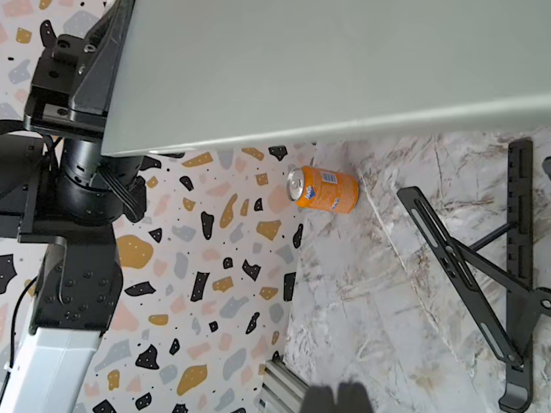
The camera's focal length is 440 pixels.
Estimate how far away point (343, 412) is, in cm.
8.3
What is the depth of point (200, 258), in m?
0.844
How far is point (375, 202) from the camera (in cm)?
73.3
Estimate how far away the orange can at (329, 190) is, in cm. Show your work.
True span ≈ 12.5 cm
Edges: (286, 183), (358, 195)
Span in pixels = sqrt((358 - 286)^2 + (195 - 183)^2) = 73 px
Distance = focal length * true span / span in pixels = 440 * 12.5 / 73 = 75.3 cm
